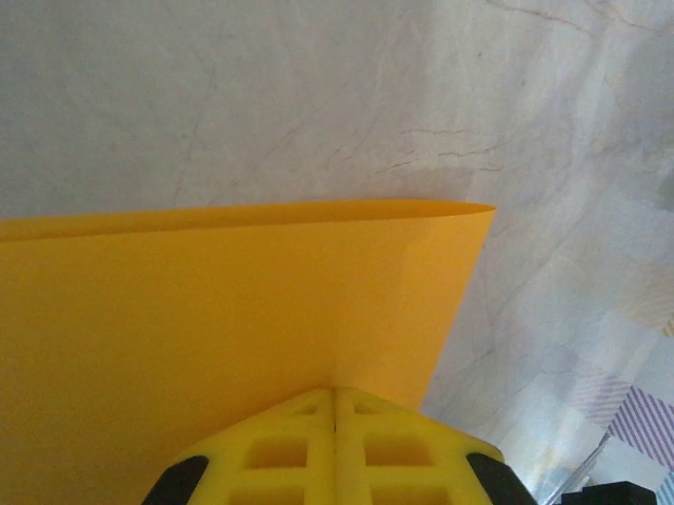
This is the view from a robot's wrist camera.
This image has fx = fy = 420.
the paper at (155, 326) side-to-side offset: 3 cm to the left
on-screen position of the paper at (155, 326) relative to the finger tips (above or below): above
